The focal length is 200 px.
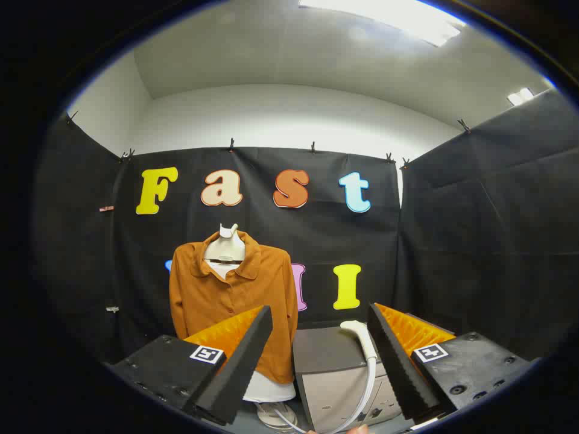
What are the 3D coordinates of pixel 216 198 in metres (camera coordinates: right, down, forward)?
(-0.398, -0.116, 1.021)

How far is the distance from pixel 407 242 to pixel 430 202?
0.317 metres

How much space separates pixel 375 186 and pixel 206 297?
1.131 meters

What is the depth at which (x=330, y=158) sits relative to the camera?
3.814 feet

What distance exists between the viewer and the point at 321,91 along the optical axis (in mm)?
1601

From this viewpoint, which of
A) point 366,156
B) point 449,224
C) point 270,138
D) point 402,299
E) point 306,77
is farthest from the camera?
point 306,77

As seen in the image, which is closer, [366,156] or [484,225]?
[484,225]

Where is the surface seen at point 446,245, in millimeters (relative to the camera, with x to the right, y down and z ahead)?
(753, 155, 730)

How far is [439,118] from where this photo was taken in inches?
65.73

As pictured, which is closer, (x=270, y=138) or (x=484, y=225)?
(x=484, y=225)

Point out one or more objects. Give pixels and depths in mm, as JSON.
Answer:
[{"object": "white mannequin torso", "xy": [224, 245], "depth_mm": 620}, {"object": "grey box-shaped cabinet", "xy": [326, 355], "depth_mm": 453}]

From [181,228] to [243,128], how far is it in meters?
0.981

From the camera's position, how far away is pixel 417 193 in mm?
1006

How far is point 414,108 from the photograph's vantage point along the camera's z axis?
1.680m

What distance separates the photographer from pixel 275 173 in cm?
109.3

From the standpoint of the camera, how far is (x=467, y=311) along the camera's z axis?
0.488 meters

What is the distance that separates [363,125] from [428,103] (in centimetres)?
112.9

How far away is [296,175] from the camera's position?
3.612ft
